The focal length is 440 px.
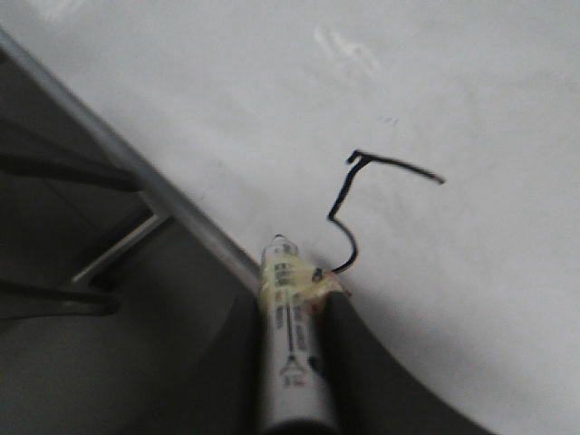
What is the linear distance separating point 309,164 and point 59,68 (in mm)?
289

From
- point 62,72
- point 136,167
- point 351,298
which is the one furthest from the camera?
point 62,72

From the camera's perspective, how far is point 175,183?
12.91 inches

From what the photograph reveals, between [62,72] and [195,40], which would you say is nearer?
[195,40]

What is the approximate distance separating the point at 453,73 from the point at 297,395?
0.16 m

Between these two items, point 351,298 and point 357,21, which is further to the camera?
point 351,298

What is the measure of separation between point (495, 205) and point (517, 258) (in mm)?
25

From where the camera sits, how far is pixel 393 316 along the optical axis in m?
0.23

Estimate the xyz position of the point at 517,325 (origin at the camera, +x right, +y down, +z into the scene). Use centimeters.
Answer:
(9.8, 5.2, 19.6)

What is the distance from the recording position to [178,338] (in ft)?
3.64

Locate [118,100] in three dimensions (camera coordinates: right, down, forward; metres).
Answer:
(-0.140, -0.086, 0.357)

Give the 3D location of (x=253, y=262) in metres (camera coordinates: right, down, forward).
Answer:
(-0.026, 0.036, 0.290)

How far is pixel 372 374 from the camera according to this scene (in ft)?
0.25

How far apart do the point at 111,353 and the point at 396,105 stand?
130.9cm

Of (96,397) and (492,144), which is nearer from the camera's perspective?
(492,144)

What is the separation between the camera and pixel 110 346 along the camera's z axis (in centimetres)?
130.0

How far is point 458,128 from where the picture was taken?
0.20 metres

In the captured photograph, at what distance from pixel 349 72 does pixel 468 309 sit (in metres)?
0.13

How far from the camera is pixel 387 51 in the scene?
0.21 meters

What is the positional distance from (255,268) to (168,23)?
177mm

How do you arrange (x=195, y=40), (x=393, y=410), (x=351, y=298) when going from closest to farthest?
1. (x=393, y=410)
2. (x=351, y=298)
3. (x=195, y=40)

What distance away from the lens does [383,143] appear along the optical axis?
22.1 centimetres

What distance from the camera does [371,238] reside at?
23.4 centimetres
